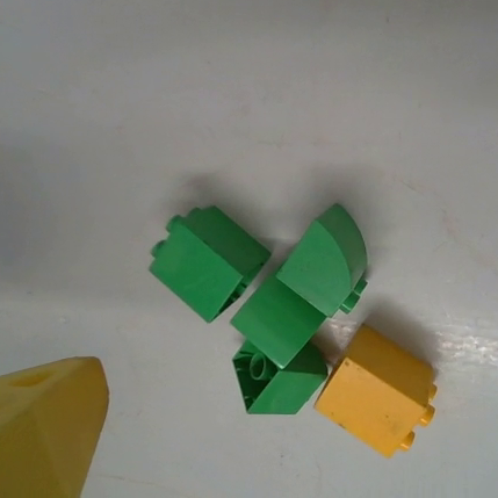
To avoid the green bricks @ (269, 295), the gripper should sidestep right.
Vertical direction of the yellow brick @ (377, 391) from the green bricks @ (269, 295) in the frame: down
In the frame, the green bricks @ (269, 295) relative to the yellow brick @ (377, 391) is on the left.
